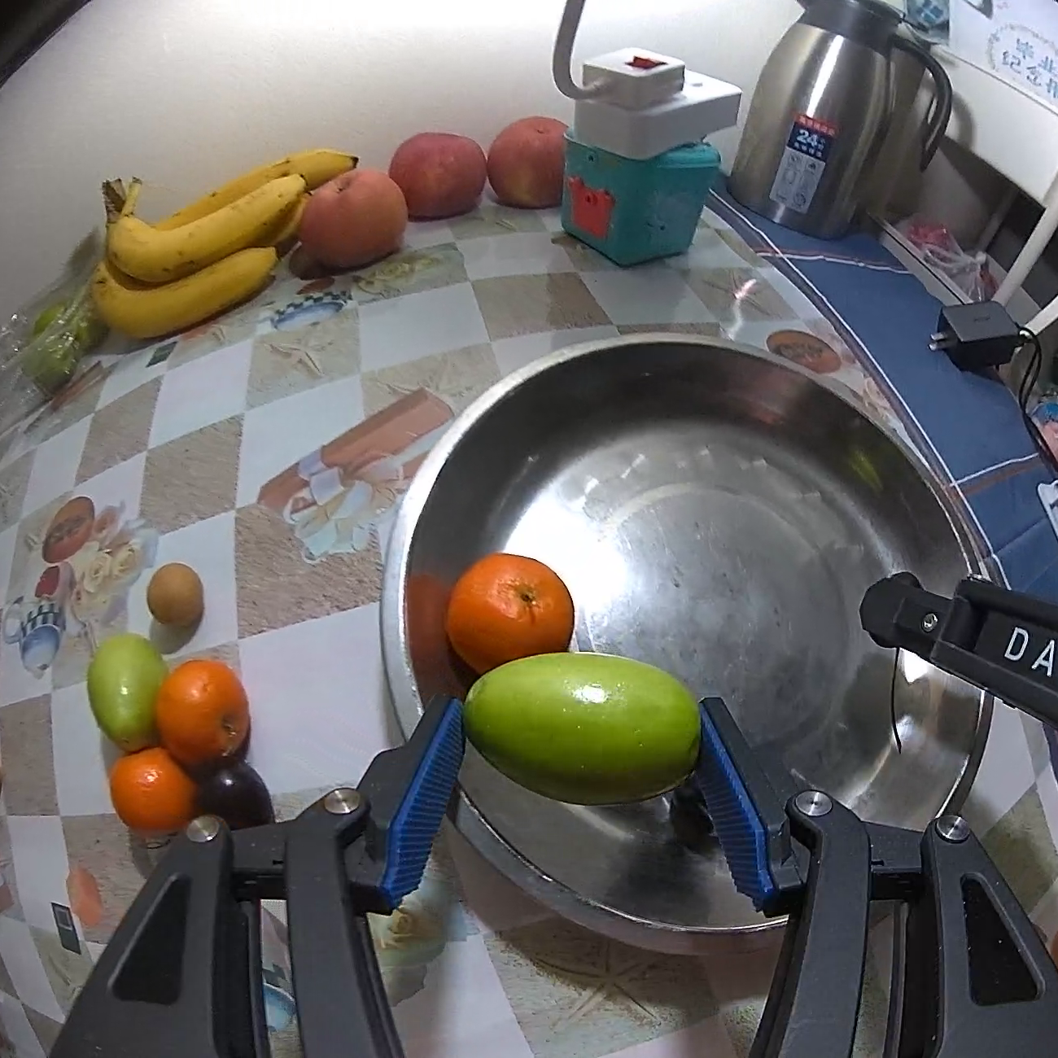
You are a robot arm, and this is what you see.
Measured from the camera, the farther of the teal box at pixel (637, 211) and the large steel bowl at pixel (714, 504) is the teal box.
A ruler laid along the green oval fruit at pixel (579, 729) would read about 5.4 cm.
The direct distance between the large steel bowl at pixel (714, 504) and the green oval fruit at pixel (579, 729) works out to 13.5 cm.
As the crow flies, the dark fruit at pixel (230, 791) to the teal box at pixel (637, 211) is 34.4 cm.
